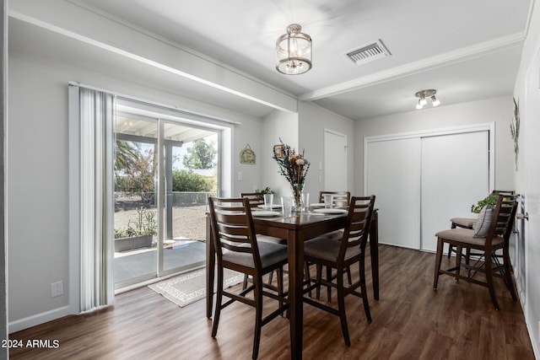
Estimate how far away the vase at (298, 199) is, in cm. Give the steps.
Edge pixels: (297, 183), (297, 211)
True size ~ 24.9 cm
Size in pixels = 211 - 183 = 28 px
Focal length ~ 260 px
Depth = focal length * true size / size in pixels = 260 * 24.9 / 28 = 231.2 cm
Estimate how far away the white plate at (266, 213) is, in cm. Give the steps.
Edge pixels: (251, 213), (280, 214)
True size ~ 22.6 cm
Size in pixels = sqrt((280 - 251)**2 + (214 - 213)**2) = 29 px
Depth = focal length * true size / size in pixels = 260 * 22.6 / 29 = 202.6 cm
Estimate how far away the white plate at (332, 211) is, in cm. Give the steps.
Edge pixels: (313, 211), (347, 211)
True size ~ 28.5 cm
Size in pixels = 347 - 313 = 34 px
Depth = focal length * true size / size in pixels = 260 * 28.5 / 34 = 217.9 cm
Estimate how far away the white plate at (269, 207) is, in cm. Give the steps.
Edge pixels: (257, 206), (281, 207)
True size ~ 24.3 cm
Size in pixels = sqrt((281 - 257)**2 + (207 - 206)**2) = 24 px
Depth = focal length * true size / size in pixels = 260 * 24.3 / 24 = 263.2 cm
